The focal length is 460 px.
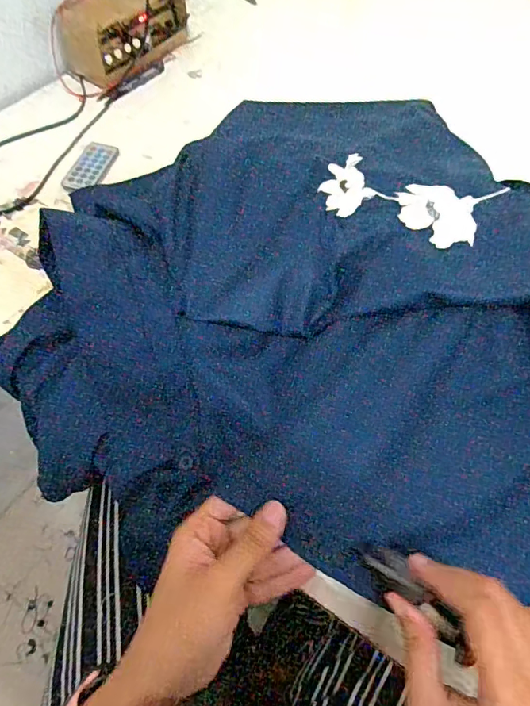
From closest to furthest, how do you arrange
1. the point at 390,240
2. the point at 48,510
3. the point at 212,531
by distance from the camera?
the point at 212,531, the point at 390,240, the point at 48,510

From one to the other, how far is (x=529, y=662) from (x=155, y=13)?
32.88 inches

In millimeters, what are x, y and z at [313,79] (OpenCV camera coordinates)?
(74, -413, 721)

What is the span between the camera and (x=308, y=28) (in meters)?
0.776

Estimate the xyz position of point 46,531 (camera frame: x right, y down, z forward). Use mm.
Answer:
(-495, 408, 1035)

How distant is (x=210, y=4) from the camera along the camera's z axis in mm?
788

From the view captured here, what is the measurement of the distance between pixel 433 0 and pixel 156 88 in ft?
1.771

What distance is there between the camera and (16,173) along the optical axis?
1.870 feet

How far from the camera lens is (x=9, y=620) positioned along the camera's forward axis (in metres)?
0.972

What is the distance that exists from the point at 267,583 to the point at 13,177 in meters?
0.541

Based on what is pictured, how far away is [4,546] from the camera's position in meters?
1.017

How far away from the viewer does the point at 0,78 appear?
628 mm

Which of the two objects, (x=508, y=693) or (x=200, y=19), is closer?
(x=508, y=693)

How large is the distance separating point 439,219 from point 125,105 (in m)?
0.473

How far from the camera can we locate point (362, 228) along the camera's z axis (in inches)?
16.55

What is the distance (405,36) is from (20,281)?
2.389 ft

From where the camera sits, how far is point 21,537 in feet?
3.362

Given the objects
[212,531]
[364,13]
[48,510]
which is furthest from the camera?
[48,510]

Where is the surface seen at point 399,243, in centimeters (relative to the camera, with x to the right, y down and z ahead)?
(12.0, -9.6, 41.2)

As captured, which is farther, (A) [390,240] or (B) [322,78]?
(B) [322,78]

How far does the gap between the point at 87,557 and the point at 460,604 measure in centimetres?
42.9

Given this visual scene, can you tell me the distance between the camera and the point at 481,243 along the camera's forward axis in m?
0.396

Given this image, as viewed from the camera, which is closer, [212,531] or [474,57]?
[212,531]
